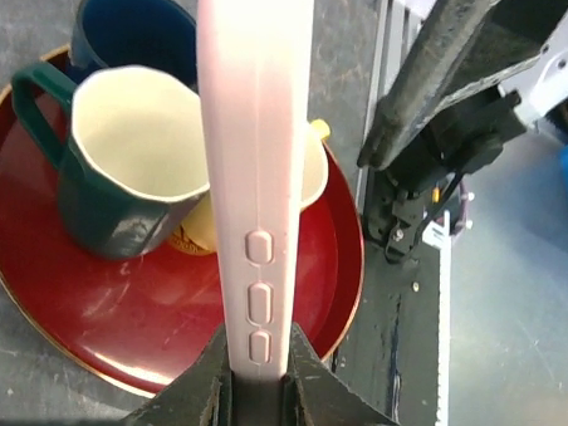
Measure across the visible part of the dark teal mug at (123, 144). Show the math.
Real size ≈ 9.8 cm
Endpoints: (93, 74), (165, 238)
Apparent size = √((165 − 93)² + (238 − 74)²) = 179 px
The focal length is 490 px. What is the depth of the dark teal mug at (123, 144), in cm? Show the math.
Distance = focal length × real size / apparent size = 490 × 9.8 / 179 = 26.8 cm
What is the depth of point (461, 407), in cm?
46.0
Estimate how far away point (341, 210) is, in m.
0.454
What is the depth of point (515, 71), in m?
0.133
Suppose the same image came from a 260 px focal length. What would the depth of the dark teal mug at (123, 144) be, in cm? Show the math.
Distance = focal length × real size / apparent size = 260 × 9.8 / 179 = 14.2 cm
